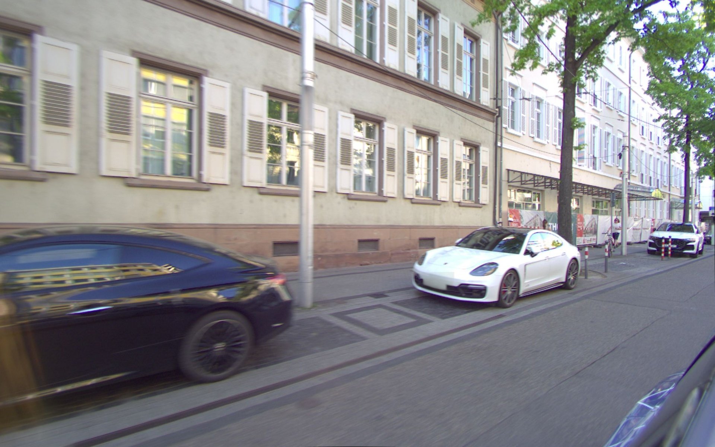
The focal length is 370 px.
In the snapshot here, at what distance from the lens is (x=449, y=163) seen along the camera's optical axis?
1421cm

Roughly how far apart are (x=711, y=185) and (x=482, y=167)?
68.3 m

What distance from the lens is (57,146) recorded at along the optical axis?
6.76 m

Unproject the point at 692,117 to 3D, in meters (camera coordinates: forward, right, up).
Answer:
(22.23, 20.43, 5.89)

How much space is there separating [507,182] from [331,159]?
10.1 m

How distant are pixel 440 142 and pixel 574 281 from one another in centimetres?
697

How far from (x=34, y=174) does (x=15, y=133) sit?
81 centimetres

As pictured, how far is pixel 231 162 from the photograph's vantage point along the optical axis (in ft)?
29.1

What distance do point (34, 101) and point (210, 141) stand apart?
310cm

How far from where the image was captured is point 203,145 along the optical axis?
841 cm

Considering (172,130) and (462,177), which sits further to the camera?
(462,177)

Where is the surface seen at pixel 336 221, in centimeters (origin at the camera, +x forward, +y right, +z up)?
(1090, -47, -7)

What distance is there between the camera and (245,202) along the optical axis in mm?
9091

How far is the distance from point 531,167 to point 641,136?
802 inches

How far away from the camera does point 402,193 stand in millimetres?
12666

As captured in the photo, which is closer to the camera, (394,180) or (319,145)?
(319,145)

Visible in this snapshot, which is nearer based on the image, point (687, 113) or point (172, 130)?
point (172, 130)

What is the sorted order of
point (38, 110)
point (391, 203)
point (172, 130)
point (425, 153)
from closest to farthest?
1. point (38, 110)
2. point (172, 130)
3. point (391, 203)
4. point (425, 153)

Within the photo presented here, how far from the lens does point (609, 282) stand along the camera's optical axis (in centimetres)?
956

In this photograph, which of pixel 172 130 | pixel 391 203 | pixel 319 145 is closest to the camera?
pixel 172 130

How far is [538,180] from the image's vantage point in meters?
17.4

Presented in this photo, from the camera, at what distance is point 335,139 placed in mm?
10858

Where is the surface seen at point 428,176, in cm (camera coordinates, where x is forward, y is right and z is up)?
(1431, 293, 161)
